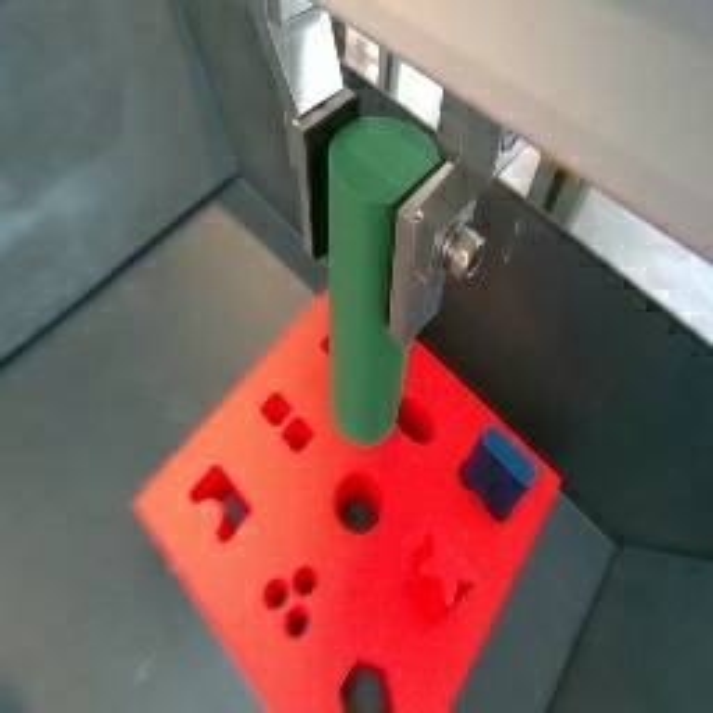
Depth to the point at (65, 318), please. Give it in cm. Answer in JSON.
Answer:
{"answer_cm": 43.7}
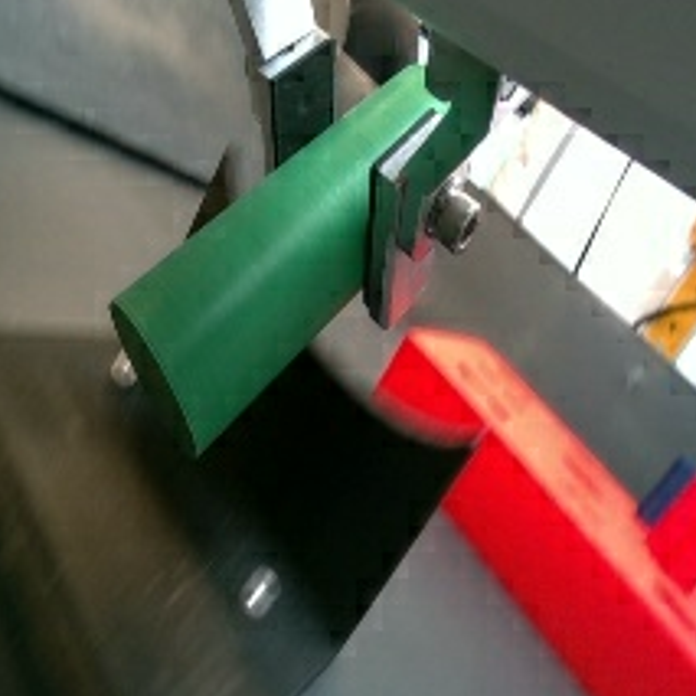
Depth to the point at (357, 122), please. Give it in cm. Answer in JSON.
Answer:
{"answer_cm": 13.5}
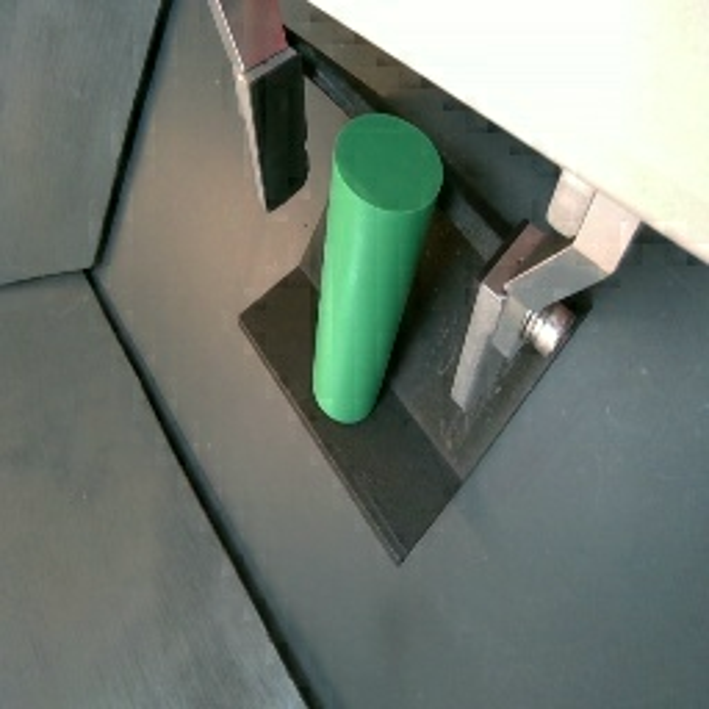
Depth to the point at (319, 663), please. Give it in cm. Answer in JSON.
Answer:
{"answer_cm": 26.1}
